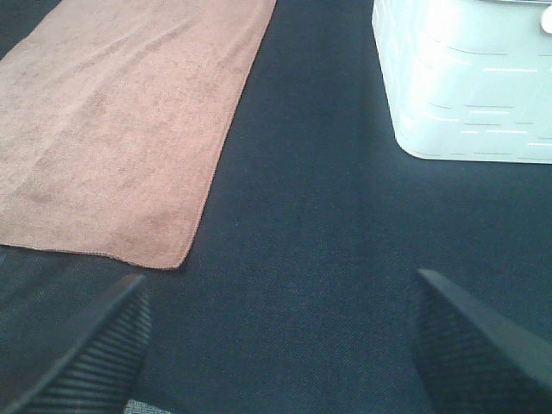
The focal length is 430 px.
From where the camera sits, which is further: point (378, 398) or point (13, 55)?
point (13, 55)

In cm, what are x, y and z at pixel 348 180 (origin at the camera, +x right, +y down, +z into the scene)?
(7.7, -1.2, 46.0)

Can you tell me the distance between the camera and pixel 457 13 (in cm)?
32.1

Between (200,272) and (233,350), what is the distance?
7.6 cm

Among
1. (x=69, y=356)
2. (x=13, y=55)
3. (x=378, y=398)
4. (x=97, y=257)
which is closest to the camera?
(x=69, y=356)

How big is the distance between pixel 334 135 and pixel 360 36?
0.215m

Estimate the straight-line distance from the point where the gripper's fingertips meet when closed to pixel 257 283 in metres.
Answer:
0.268

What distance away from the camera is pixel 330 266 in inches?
15.57

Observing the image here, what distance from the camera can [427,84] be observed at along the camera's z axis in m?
0.390

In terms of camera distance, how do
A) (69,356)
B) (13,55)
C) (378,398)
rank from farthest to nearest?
1. (13,55)
2. (378,398)
3. (69,356)

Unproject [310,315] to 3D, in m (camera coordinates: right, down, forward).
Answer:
(0.029, 0.104, 0.366)

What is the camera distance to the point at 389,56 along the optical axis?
51.6 centimetres

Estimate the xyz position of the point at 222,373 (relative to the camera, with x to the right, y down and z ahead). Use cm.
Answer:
(-4.1, 14.0, 33.6)

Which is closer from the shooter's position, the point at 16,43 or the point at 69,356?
the point at 69,356

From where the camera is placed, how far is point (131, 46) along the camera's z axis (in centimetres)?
59.9

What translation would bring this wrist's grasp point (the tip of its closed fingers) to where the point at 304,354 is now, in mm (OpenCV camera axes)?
(22, 99, 225)

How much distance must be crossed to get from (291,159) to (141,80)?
0.229 m

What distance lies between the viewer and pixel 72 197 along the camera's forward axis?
43.5cm

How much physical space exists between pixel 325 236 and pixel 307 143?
126 mm

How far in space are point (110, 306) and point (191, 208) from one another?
33.9 cm

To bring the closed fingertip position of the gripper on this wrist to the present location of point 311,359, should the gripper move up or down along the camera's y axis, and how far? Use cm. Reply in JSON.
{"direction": "down", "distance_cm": 10.1}

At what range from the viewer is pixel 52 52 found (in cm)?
58.5

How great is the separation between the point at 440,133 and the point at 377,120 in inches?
4.02

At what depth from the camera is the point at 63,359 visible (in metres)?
0.077

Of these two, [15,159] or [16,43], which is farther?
[16,43]

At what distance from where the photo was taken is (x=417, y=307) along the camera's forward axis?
0.114m

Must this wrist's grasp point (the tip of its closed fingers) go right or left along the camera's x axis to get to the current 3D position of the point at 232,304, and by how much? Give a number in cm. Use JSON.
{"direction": "left", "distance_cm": 3.8}
